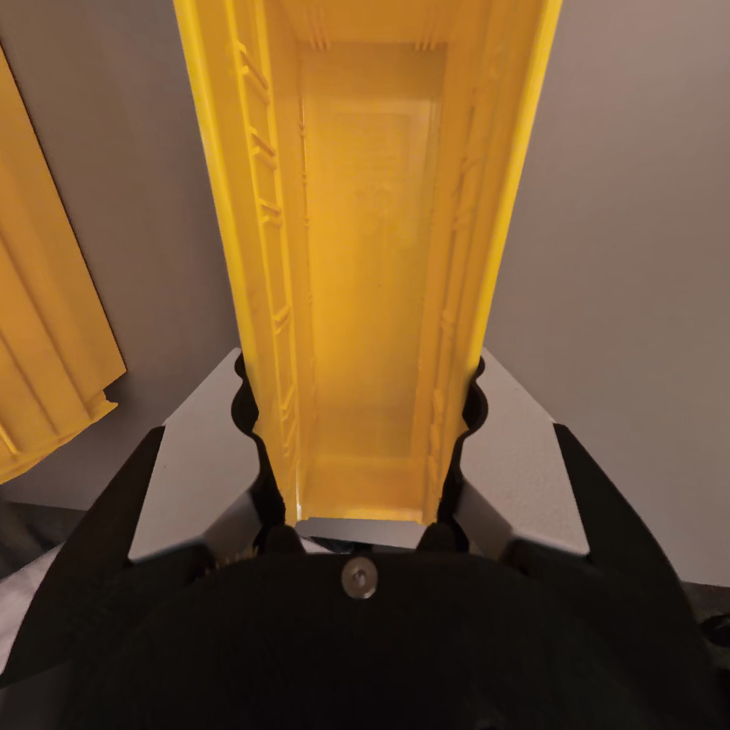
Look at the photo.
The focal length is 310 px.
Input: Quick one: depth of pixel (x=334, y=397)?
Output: 9.0 inches.
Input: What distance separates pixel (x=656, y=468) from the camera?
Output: 10.3 inches.
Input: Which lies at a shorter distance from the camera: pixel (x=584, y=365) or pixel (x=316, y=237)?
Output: Pixel (x=316, y=237).
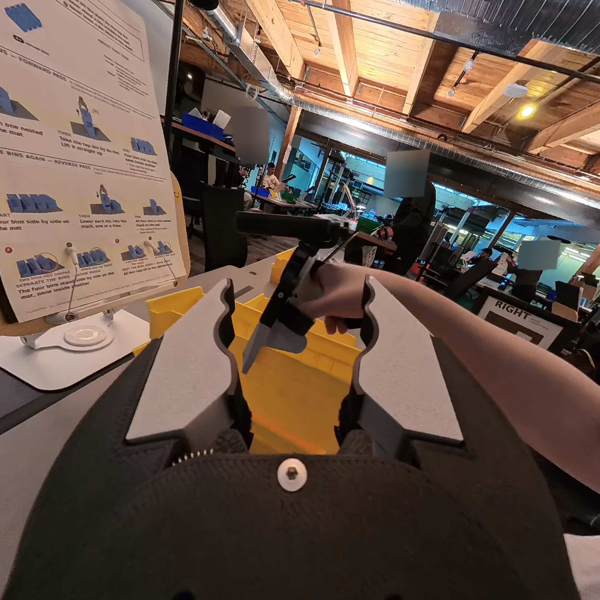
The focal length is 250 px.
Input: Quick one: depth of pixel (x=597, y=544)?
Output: 16.0 inches.
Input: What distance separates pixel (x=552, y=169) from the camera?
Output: 186.9 inches.
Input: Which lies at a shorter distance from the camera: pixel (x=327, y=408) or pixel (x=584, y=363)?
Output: Pixel (x=327, y=408).
